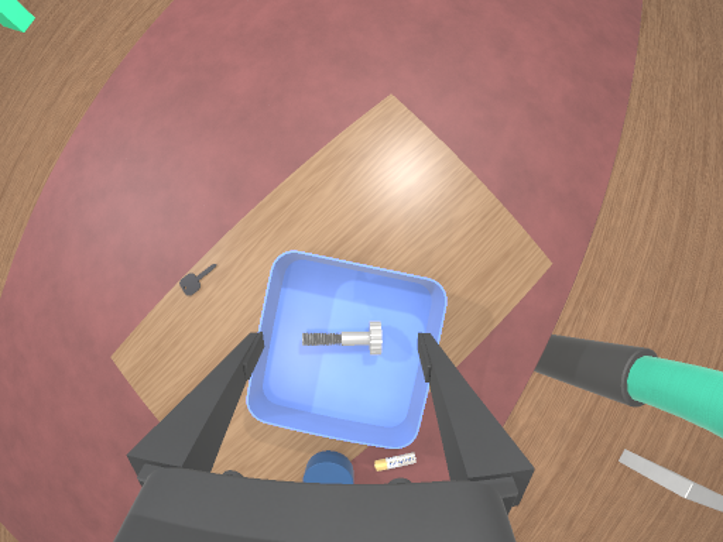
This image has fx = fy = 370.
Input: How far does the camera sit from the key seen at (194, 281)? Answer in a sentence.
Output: That's 42.7 centimetres.
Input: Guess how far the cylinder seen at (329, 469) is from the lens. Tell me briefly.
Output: 38.1 centimetres, roughly.
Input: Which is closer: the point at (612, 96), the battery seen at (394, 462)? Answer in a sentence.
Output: It looks like the battery seen at (394, 462) is nearer.
